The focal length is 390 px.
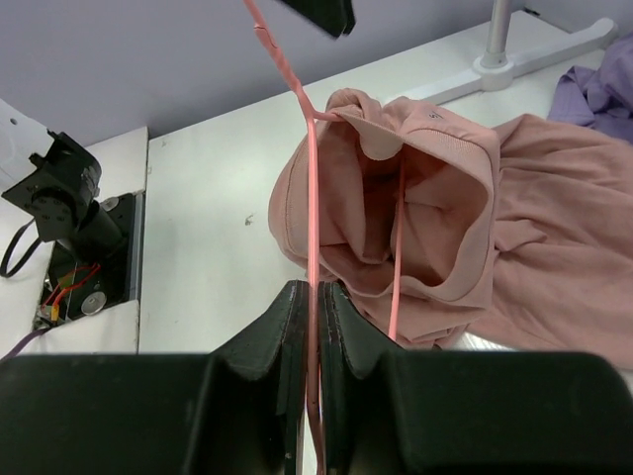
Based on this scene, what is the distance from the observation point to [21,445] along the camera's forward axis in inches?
1.14

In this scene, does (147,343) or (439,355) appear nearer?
(439,355)

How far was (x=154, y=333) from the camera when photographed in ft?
1.317

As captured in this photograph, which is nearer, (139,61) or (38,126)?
(38,126)

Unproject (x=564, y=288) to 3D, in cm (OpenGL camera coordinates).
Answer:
(21.2, -4.4, -32.5)

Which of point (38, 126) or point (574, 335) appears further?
point (38, 126)

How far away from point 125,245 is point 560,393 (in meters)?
0.527

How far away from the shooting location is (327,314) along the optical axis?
0.109 meters

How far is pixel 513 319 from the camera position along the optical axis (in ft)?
1.075

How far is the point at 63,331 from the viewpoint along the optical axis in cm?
42.8

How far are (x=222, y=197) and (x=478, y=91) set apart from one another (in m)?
0.392

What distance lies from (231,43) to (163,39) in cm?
10.5

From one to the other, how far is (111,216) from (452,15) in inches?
26.26

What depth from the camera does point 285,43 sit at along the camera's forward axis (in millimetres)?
651

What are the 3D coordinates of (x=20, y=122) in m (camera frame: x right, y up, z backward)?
(-0.281, 0.109, -0.370)

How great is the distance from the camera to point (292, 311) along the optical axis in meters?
0.108

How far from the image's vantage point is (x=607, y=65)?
455 mm
